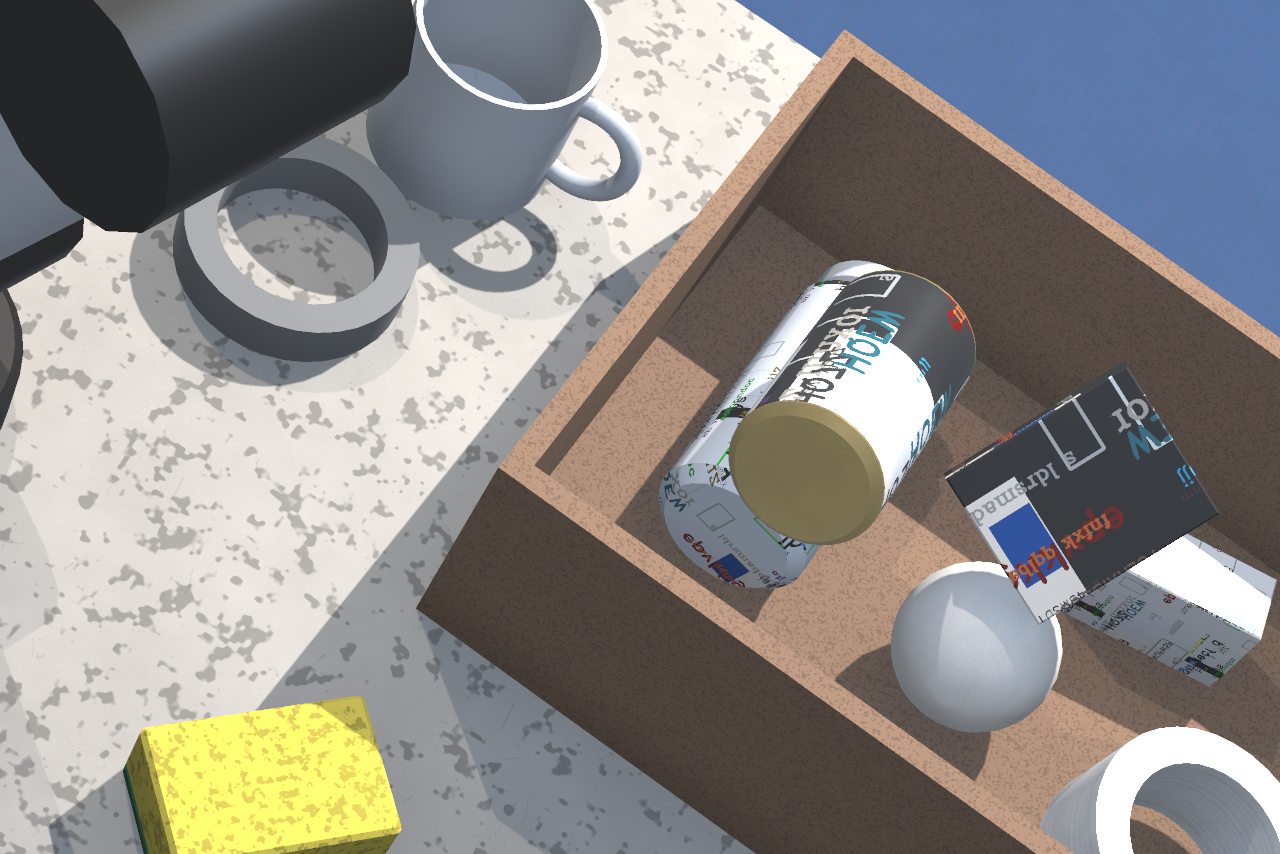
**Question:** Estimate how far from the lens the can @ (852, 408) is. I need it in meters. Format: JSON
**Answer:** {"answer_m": 1.24}

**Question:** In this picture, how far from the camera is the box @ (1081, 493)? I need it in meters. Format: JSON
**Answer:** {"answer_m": 1.30}

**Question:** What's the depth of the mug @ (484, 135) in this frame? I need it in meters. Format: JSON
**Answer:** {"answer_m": 1.38}

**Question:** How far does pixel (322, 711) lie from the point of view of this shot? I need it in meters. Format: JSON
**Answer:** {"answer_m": 1.24}

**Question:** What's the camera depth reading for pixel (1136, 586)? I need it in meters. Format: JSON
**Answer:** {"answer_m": 1.39}

